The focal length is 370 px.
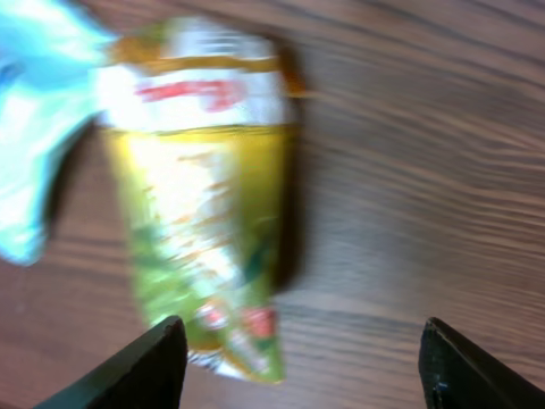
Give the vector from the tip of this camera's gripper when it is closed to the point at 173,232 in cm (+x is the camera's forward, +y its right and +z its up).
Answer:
(2.4, -3.9, 2.6)

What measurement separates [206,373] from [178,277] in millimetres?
126

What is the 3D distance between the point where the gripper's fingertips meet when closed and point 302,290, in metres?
0.088

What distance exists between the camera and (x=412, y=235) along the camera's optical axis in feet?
0.503

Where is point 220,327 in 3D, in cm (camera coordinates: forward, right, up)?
(13.5, -1.8, -4.5)

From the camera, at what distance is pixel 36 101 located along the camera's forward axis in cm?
13.9

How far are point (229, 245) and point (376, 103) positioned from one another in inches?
2.91

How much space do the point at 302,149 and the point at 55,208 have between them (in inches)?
5.36

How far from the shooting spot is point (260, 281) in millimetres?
127

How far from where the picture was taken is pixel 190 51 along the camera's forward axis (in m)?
0.108

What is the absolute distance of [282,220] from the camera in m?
0.167

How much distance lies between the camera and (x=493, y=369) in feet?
0.207

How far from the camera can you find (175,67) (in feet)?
0.351

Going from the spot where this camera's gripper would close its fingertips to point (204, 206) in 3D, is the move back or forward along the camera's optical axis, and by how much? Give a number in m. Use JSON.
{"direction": "forward", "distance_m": 0.019}

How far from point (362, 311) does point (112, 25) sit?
16.5 centimetres

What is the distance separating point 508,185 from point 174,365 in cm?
13.0

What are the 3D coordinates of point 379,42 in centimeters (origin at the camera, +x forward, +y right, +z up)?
(12.5, 3.7, 5.6)

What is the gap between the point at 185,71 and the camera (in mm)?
106

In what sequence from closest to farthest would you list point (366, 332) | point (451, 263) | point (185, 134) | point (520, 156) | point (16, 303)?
point (185, 134) < point (520, 156) < point (451, 263) < point (366, 332) < point (16, 303)

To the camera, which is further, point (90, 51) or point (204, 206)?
point (90, 51)

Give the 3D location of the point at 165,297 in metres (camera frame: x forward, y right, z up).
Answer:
(0.143, -0.040, -0.035)

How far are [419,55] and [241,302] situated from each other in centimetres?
10.5

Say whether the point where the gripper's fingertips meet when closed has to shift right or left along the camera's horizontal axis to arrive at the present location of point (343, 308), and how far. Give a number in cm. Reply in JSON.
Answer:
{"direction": "right", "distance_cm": 2.8}

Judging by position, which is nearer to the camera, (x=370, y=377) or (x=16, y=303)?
(x=370, y=377)

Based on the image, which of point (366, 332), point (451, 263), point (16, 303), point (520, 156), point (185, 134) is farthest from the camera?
point (16, 303)

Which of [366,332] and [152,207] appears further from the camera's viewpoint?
[366,332]

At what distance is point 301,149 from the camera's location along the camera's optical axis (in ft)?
0.490
